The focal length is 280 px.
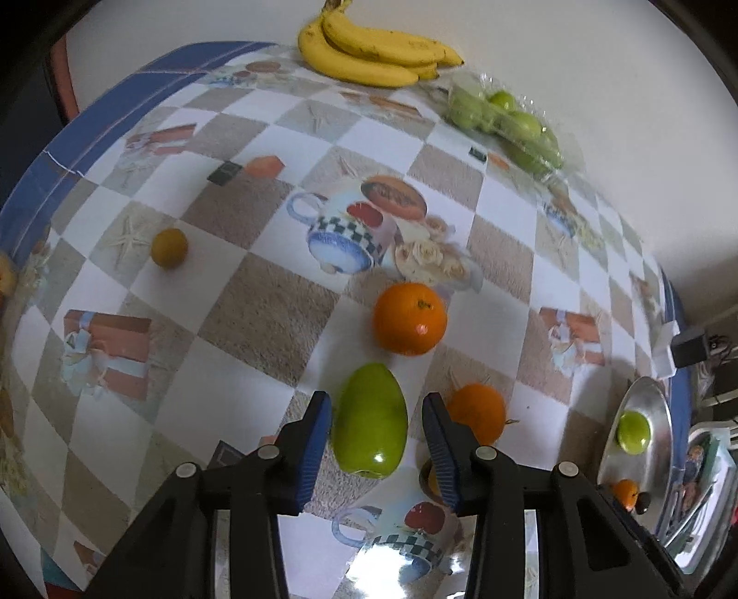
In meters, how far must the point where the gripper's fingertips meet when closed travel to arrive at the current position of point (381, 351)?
0.04

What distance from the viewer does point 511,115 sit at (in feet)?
0.76

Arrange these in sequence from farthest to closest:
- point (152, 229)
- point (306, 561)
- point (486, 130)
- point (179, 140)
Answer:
point (486, 130) → point (179, 140) → point (152, 229) → point (306, 561)

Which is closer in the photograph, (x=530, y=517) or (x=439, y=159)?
(x=530, y=517)

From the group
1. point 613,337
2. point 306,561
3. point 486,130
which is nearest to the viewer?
point 306,561

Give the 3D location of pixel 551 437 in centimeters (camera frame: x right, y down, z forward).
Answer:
(13.6, 8.6, 17.4)

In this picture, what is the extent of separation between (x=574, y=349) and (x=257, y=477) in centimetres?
25.1

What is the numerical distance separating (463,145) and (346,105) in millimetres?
131

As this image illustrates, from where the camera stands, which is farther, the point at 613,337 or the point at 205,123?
the point at 613,337

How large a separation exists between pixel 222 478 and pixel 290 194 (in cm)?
17.9

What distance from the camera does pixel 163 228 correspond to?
15.1 cm

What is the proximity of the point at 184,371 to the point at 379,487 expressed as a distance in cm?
12.7

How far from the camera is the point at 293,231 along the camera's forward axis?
17.2cm

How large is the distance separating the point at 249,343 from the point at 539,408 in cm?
20.1

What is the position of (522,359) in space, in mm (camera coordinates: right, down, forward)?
(108, 25, 186)

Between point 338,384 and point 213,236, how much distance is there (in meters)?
0.12

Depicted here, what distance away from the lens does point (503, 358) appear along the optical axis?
18.2 cm

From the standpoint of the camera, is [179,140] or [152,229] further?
[179,140]

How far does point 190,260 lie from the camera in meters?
0.15

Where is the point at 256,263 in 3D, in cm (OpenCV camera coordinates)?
(-7.2, -3.7, 16.1)

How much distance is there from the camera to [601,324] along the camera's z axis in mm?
224

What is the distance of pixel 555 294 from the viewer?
214mm

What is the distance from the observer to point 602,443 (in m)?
0.18

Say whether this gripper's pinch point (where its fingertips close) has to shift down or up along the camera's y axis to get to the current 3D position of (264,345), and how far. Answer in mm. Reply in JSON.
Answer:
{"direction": "up", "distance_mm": 23}

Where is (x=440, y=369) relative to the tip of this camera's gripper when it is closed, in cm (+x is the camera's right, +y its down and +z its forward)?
(4.1, -0.7, 3.8)

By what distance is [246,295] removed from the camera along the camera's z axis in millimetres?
154

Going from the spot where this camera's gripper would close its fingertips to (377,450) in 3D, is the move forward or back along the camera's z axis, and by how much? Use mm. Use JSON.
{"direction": "back", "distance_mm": 25}
